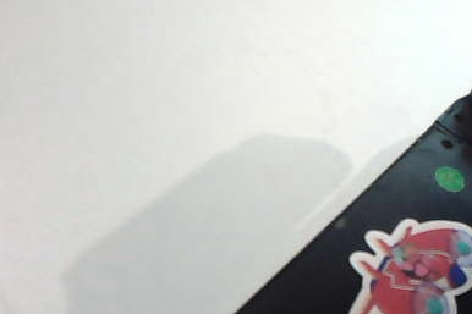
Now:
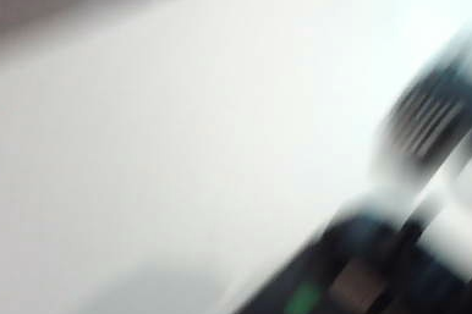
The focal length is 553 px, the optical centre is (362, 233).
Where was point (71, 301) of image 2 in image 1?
[174, 167]
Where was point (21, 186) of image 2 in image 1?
[108, 33]
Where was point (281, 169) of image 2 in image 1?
[404, 31]
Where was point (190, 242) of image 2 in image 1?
[305, 109]
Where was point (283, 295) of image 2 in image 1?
[431, 161]
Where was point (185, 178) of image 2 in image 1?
[294, 36]
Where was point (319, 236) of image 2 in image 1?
[468, 95]
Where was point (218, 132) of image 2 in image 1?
out of view
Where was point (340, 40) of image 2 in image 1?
out of view
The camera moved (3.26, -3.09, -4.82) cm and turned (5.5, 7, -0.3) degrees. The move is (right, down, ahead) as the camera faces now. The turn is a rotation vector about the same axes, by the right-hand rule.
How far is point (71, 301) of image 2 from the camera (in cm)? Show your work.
Match in image 1: (174, 167)
Lens distortion: small
Without the rotation = (174, 167) rotated by (-5.5, -7, 0.3) degrees = (97, 217)
Parallax in y = 217 - 301 = -84 px
Pixels from centre = 217 - 233 = -16 px
Depth = (focal length * move down - pixels from centre * move ahead) / parallax = (553 * (-3.09) - (-16) * (-4.82)) / (-84) = (-1708.77 - 77.12) / (-84) = -1785.89 / (-84) = 21.3 cm
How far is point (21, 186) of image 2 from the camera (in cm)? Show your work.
Match in image 1: (108, 33)
Lens distortion: small
Without the rotation = (108, 33) rotated by (-5.5, -7, 0.3) degrees = (31, 79)
Parallax in y = 79 - 186 = -107 px
Pixels from centre = 79 - 233 = -154 px
Depth = (focal length * move down - pixels from centre * move ahead) / parallax = (553 * (-3.09) - (-154) * (-4.82)) / (-107) = (-1708.77 - 742.28) / (-107) = -2451.05 / (-107) = 22.9 cm
